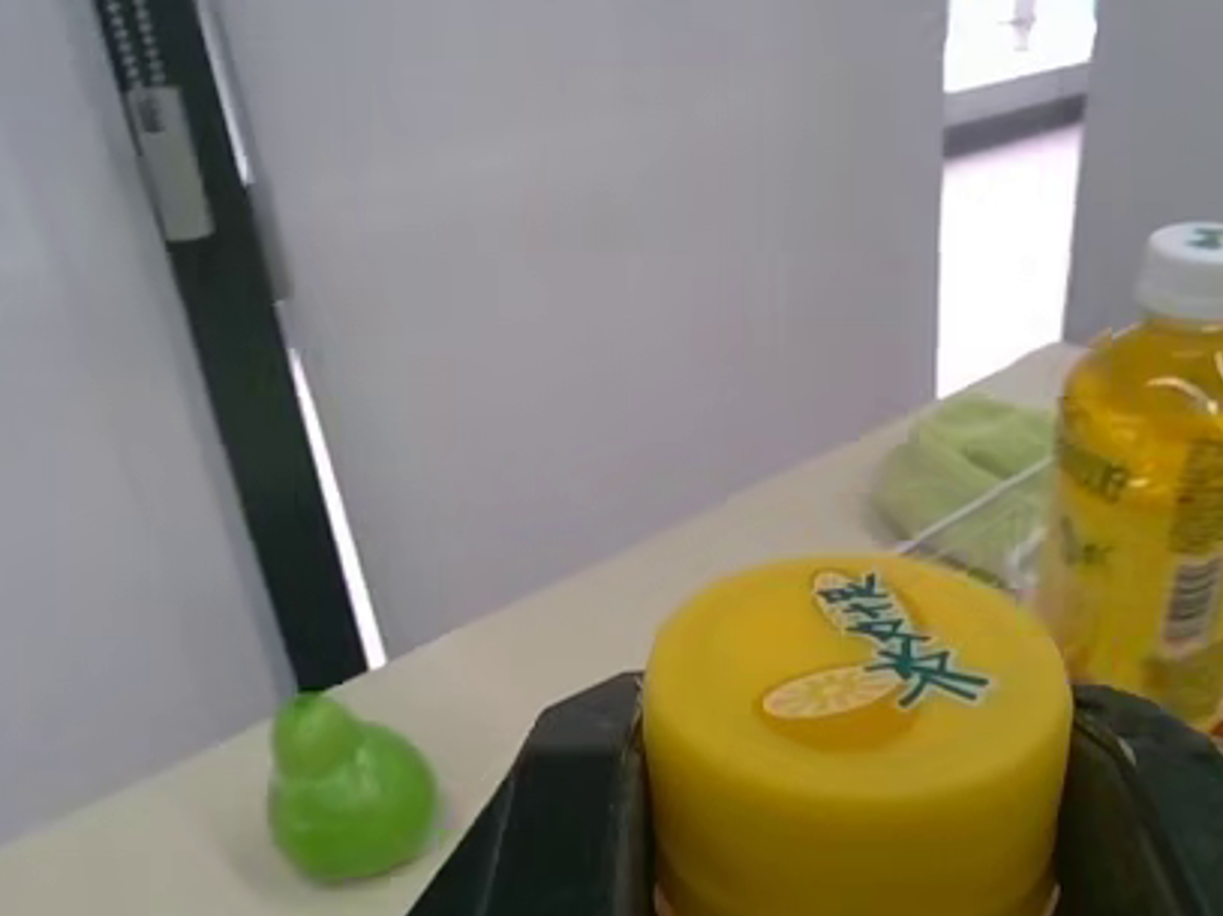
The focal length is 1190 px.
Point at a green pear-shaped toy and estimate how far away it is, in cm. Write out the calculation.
Location: (350, 800)
Opposite edges: (351, 713), (351, 878)
Size in the image = 878 - 713 = 165 px
True size ~ 7.4 cm
Distance from the camera = focal length * true size / size in the image = 1190 * 7.4 / 165 = 53.4 cm
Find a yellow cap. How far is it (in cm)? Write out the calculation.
Location: (857, 725)
Opposite edges: (650, 770), (1062, 770)
Size in the image = 1062 - 650 = 412 px
True size ~ 2.8 cm
Distance from the camera = focal length * true size / size in the image = 1190 * 2.8 / 412 = 8.1 cm
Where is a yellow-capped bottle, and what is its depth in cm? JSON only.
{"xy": [1179, 424], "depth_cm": 29.6}
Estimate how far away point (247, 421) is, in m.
0.721
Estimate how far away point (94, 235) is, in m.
0.637
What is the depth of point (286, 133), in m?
0.693
